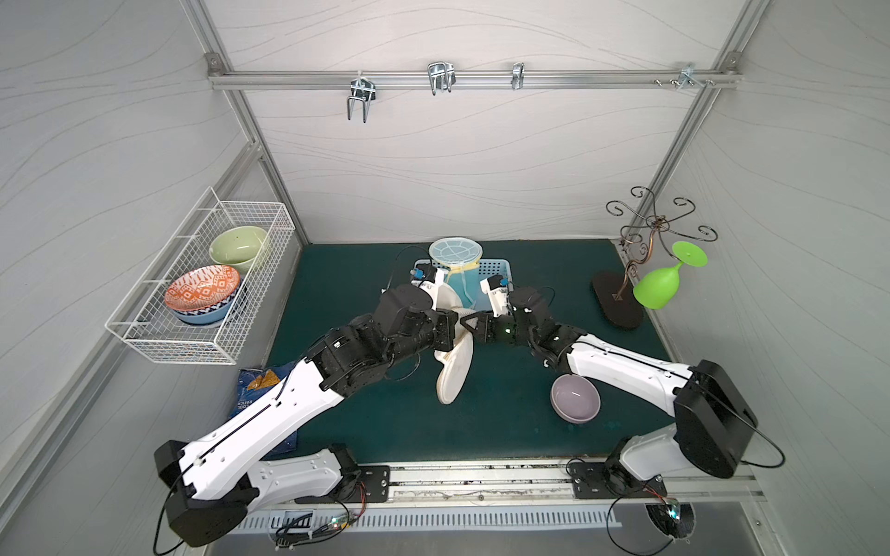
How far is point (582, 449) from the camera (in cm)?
83.5
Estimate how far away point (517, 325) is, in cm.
66.1
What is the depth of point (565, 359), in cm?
60.1
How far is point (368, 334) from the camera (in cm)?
48.3
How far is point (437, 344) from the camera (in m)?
0.572
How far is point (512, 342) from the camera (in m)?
0.700
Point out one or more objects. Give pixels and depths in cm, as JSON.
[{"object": "copper wire glass stand", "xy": [618, 298], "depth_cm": 105.6}, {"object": "green plastic wine glass", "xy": [657, 287], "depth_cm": 81.5}]
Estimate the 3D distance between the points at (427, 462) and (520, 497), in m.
0.219
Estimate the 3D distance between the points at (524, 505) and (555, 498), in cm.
7.1
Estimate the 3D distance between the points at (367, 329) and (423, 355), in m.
0.106
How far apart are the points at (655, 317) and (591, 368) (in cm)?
67.0
